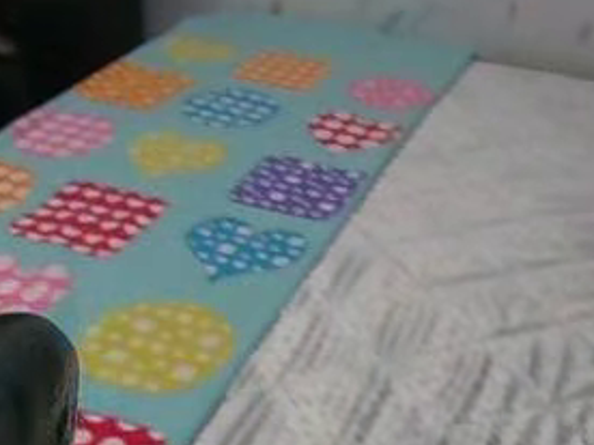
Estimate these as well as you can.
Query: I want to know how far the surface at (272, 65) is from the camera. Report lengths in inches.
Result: approx. 54.0 inches
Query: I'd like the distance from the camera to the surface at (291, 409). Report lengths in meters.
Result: approx. 0.697 meters
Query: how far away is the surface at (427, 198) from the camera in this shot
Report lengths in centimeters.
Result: approx. 103.7 centimeters
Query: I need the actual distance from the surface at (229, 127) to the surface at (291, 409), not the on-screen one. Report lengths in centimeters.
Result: approx. 54.8 centimeters
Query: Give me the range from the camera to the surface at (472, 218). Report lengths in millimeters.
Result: approx. 1000 millimeters
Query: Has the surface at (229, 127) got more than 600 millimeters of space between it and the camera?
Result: yes
